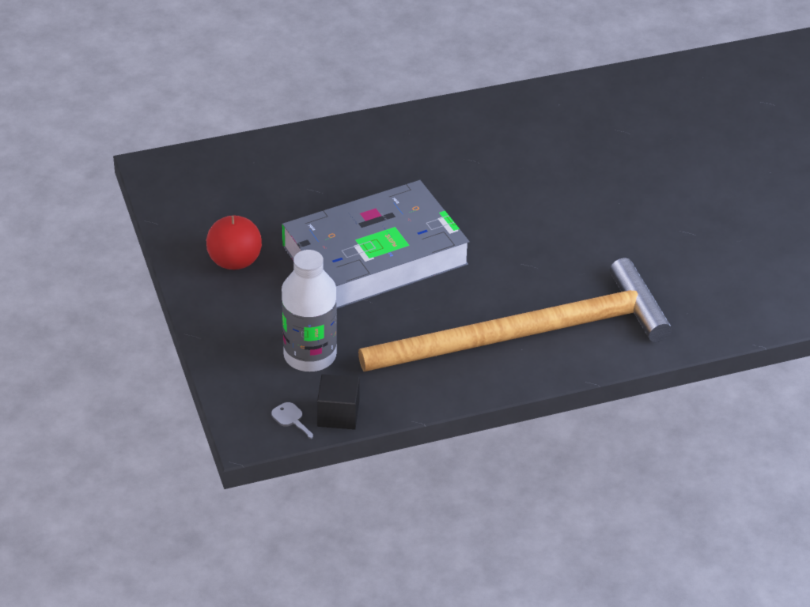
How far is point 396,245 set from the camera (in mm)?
2227

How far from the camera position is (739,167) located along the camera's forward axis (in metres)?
2.391

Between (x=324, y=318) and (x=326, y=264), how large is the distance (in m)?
0.131

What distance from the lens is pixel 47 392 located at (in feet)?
10.654

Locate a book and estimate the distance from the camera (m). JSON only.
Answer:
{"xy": [380, 242], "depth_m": 2.230}

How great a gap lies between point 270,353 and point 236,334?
0.047 metres

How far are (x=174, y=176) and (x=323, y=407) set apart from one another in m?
0.441

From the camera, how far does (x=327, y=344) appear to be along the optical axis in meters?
2.112

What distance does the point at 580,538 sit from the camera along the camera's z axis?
9.998 feet

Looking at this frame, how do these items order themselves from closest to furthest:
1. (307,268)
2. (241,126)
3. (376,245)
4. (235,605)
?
(307,268) < (376,245) < (235,605) < (241,126)

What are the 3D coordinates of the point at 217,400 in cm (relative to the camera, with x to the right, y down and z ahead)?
(-19.5, 10.1, 209.7)

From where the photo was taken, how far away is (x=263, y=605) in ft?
9.654

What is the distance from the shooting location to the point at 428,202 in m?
2.281

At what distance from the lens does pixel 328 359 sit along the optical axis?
2.130 meters

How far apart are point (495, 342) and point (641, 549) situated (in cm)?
97.1

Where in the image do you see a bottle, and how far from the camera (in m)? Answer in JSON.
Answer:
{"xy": [309, 314], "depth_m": 2.072}

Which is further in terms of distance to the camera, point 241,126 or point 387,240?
point 241,126

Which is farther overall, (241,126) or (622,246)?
(241,126)

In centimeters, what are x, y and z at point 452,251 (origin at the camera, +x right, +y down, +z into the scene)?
(5.3, -5.8, 223.4)
